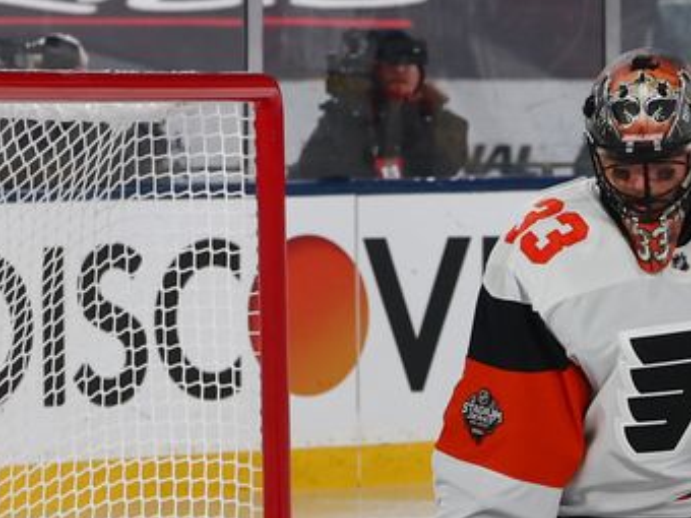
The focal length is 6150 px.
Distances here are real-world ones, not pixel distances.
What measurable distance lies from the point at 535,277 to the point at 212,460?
330 centimetres

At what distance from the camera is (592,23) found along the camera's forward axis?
17507mm

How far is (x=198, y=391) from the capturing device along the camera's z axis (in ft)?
35.9

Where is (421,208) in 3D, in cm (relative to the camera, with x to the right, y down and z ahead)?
(19, -13, 1547)

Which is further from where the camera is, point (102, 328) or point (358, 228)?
point (358, 228)

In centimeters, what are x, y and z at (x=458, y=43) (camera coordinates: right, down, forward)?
(32, -62, 1767)

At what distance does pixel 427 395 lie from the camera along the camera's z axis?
15390 millimetres

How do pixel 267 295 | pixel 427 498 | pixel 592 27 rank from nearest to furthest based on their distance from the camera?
pixel 267 295, pixel 427 498, pixel 592 27

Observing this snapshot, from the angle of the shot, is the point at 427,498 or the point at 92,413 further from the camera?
the point at 427,498

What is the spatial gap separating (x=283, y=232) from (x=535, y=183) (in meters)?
6.28

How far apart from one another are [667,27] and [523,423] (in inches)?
404

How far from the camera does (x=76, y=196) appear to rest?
10.5 m

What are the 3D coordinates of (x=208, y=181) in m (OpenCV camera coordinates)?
(-0.23, -0.13, 10.52)

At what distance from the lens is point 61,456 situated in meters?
10.3

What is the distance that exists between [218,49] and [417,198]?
165 centimetres

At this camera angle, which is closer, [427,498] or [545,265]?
[545,265]

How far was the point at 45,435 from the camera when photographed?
33.9 feet

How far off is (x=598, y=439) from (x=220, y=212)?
5540mm

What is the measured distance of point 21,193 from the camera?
33.9 feet

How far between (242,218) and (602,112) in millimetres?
5516

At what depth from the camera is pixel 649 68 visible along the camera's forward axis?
7.52m

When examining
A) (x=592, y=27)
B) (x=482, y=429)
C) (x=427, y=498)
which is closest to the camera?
(x=482, y=429)

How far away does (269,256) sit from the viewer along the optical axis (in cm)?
959
